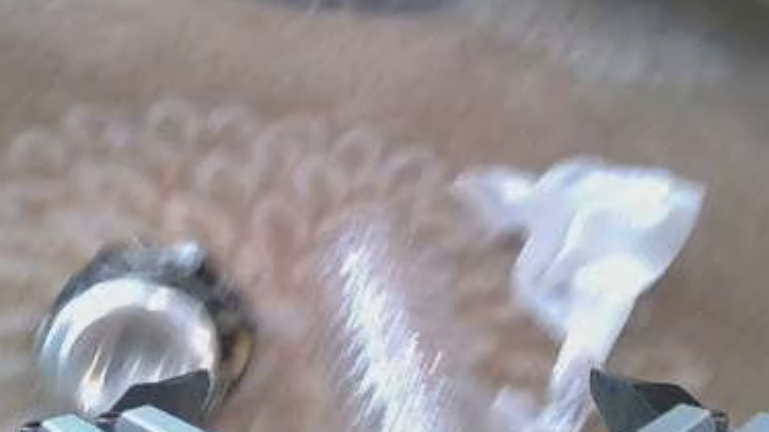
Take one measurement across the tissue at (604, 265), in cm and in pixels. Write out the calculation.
Real size ≈ 10.3 cm
Opposite edges: (517, 299), (691, 232)
Apparent size = √((691 - 517)² + (299 - 232)²) = 186 px
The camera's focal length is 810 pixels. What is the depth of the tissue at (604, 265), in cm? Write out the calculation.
Depth = focal length · real size / apparent size = 810 · 10.3 / 186 = 44.9 cm
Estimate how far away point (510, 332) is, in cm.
42.5
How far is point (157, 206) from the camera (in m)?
0.452
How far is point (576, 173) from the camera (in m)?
0.504
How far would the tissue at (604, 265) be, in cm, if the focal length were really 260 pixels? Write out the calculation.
Depth = focal length · real size / apparent size = 260 · 10.3 / 186 = 14.4 cm
